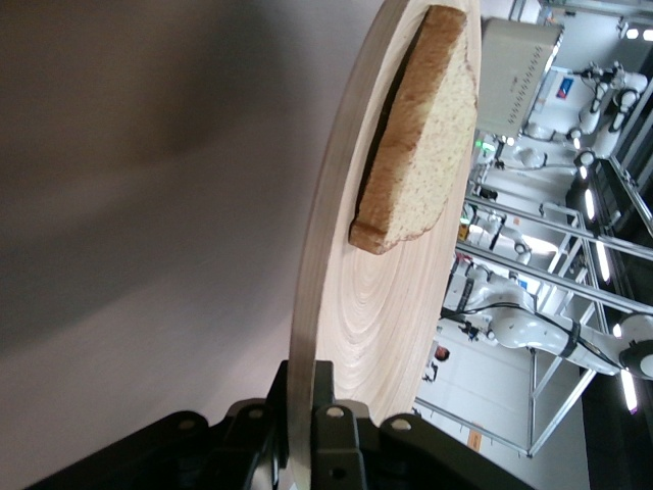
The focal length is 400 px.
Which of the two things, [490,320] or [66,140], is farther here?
[490,320]

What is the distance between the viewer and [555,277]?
1.703 metres

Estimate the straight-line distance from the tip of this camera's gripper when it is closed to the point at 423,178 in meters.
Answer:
0.110

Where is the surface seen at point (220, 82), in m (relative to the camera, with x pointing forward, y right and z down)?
(0.209, -0.058, -0.089)

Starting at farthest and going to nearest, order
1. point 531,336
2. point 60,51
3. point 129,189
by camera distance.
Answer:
point 531,336 → point 129,189 → point 60,51

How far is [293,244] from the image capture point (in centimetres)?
37.7

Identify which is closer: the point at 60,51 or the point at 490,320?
the point at 60,51

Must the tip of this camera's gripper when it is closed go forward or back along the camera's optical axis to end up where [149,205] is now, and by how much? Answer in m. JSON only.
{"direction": "forward", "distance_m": 0.030}

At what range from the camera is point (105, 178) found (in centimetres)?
16.6

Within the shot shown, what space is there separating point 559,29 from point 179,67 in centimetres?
97.7

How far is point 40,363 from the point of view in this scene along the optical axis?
0.168 meters

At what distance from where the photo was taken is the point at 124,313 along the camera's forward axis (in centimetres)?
20.4

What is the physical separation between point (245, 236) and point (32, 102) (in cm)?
16.7

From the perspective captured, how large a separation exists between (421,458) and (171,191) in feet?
0.560

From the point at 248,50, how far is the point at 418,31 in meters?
0.106

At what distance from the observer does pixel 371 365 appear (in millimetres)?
261

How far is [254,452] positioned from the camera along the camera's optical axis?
0.093m

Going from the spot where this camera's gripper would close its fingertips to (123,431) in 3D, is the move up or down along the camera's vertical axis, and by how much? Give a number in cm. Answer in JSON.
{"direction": "down", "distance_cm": 4.7}

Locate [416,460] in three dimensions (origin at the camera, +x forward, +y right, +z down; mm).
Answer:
(99, 22, 53)

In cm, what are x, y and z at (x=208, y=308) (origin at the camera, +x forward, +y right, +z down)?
(27.7, -8.5, 4.2)

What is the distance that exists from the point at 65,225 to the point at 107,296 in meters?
0.046

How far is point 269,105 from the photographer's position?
0.849 feet

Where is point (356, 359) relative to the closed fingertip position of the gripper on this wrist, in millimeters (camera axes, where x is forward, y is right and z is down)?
(72, 26, 4)

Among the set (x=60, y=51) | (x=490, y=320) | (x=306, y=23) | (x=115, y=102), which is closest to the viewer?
(x=60, y=51)

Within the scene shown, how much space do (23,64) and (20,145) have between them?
0.026m

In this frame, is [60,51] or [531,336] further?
[531,336]

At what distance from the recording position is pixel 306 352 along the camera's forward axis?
0.408ft
